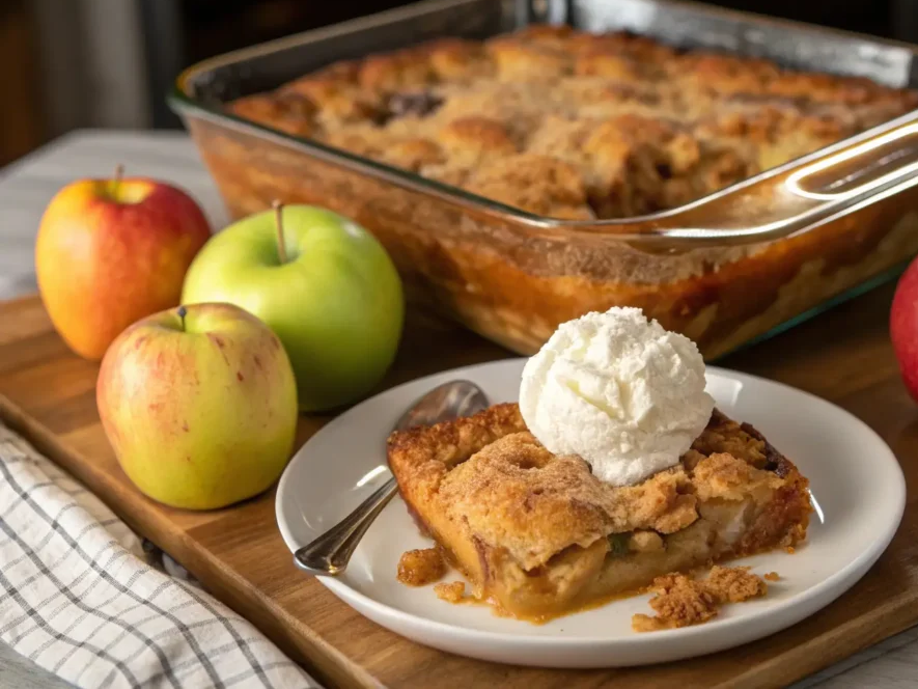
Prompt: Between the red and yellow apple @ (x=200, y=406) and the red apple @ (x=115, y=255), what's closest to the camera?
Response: The red and yellow apple.

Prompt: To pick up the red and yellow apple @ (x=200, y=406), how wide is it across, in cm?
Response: 7.3 centimeters.

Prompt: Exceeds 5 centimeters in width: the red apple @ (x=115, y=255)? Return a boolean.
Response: True

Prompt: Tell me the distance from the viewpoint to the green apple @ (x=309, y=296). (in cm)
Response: 74.5 centimeters.

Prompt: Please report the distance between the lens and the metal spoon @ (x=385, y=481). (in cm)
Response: 69.5 centimeters.

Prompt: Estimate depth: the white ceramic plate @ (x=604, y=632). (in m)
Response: 0.611 meters.

